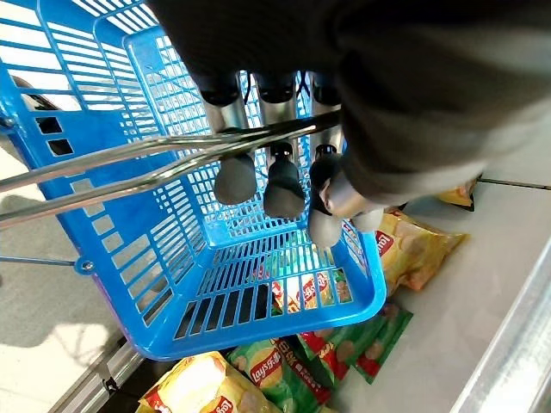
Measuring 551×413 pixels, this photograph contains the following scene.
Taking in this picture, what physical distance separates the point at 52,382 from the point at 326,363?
62.6 cm

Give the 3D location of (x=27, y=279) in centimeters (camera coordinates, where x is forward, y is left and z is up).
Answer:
(56.0, 52.8, -11.9)

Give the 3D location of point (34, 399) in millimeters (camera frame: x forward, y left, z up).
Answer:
(597, 556, -400)

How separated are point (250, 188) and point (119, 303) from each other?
0.207m

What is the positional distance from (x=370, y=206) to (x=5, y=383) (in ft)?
2.789

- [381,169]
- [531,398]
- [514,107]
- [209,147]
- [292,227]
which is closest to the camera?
[514,107]

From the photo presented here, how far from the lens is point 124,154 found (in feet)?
0.359

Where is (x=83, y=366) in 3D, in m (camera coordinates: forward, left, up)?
(0.643, 0.473, -0.344)

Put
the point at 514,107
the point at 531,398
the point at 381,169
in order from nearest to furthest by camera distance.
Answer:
1. the point at 514,107
2. the point at 381,169
3. the point at 531,398

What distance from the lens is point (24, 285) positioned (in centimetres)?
55.9

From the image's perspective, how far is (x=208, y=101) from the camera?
4.08 inches

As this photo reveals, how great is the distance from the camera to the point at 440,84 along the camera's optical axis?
0.157ft

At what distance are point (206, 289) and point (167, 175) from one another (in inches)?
10.98

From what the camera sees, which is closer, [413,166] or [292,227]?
[413,166]

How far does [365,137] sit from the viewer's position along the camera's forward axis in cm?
6.8

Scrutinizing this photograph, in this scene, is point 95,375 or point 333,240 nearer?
point 333,240

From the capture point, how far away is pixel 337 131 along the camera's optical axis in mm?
126

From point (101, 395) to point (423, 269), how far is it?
73.6cm

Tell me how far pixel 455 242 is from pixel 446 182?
70.8cm

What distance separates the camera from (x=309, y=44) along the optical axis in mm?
65

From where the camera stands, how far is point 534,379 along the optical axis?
0.636 feet

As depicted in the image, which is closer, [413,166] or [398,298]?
[413,166]

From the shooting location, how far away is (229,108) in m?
0.108
